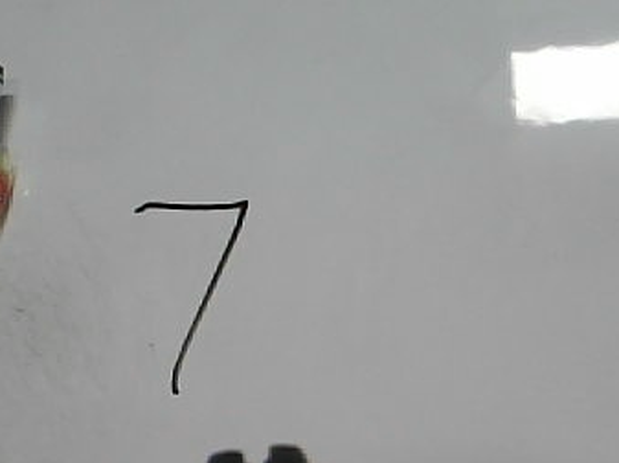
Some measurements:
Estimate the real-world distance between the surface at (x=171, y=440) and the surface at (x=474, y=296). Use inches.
5.4 inches
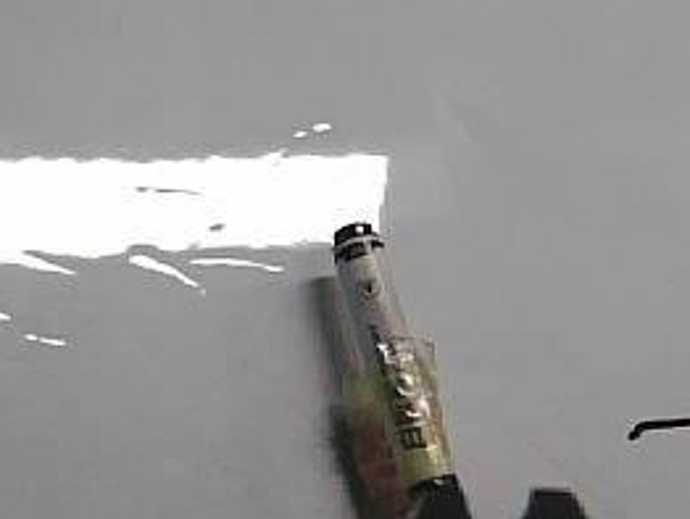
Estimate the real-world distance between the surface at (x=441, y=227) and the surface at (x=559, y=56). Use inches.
3.9 inches
